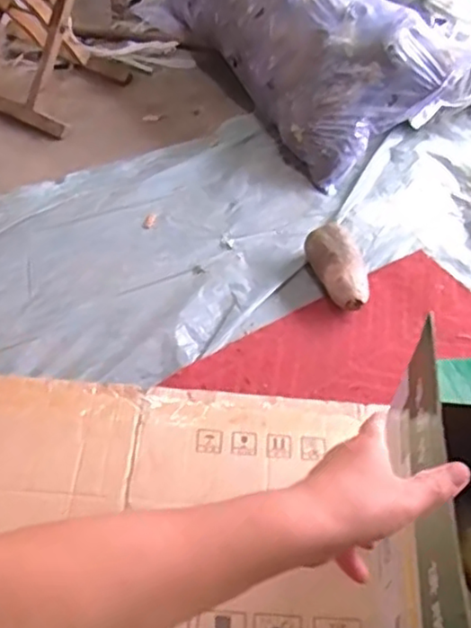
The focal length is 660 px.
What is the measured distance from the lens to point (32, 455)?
0.860 m

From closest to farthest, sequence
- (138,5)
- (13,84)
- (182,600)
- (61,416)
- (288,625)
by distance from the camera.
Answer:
(182,600)
(288,625)
(61,416)
(13,84)
(138,5)

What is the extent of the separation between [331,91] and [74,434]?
0.758m

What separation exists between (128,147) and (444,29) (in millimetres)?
682

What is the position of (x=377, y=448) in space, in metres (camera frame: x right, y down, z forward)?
(0.091, 0.086, 0.420)

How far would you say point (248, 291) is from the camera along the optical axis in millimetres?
1068

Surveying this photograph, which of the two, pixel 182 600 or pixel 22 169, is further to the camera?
pixel 22 169

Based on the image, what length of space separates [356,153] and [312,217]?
0.521 feet

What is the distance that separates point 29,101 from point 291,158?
0.541 m

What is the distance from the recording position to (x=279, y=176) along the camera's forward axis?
1.262 m

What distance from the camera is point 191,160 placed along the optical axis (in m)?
1.285

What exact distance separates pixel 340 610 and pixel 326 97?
0.864m

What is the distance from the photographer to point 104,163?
129.1 centimetres

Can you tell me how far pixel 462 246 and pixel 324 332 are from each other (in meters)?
0.341

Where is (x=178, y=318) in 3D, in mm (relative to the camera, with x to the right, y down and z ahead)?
(-87, 7, 1010)

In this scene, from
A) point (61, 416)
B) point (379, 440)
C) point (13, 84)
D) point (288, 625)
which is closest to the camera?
point (379, 440)

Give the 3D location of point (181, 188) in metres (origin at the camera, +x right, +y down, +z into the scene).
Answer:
(-0.102, -0.236, 1.236)

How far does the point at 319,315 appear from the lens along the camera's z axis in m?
1.053

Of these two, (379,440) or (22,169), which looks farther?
(22,169)

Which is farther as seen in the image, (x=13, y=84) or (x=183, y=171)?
(x=13, y=84)

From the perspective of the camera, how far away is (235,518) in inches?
13.96

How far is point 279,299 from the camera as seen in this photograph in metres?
1.064

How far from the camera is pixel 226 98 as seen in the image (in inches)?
56.34
